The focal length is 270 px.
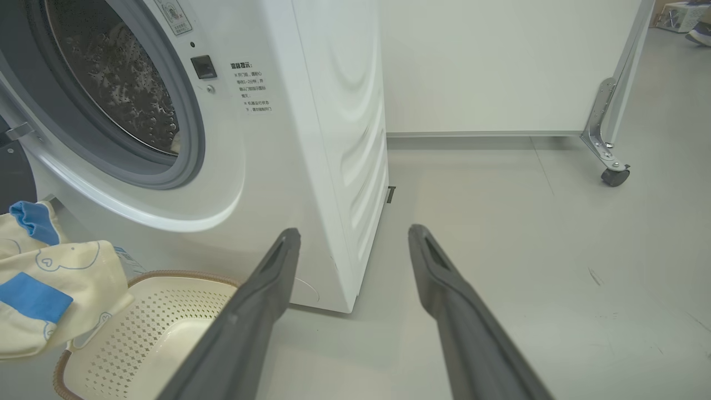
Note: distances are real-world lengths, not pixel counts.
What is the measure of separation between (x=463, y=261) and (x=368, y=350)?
0.932ft

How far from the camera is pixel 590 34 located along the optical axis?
0.648m

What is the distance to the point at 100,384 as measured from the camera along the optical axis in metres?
0.445

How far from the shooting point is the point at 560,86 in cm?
73.7

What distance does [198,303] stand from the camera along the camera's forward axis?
0.555 meters

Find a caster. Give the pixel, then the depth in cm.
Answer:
[614,174], 70.4 cm

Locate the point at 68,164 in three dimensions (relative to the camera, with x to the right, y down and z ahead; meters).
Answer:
(-0.513, -0.062, 0.471)

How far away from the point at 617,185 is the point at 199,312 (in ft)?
3.581

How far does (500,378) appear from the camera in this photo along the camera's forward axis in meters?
0.057

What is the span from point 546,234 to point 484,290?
234 mm

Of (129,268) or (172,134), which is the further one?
(129,268)

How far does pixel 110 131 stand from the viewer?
0.477 metres

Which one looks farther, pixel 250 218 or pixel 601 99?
pixel 601 99

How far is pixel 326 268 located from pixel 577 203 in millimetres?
687

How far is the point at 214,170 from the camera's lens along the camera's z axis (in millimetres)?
384

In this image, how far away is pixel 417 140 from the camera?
41.30 inches

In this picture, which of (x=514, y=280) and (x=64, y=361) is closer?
(x=64, y=361)

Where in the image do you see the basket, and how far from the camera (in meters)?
(166, 323), 0.574 meters

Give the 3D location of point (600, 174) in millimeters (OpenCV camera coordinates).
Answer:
(719, -73, 772)
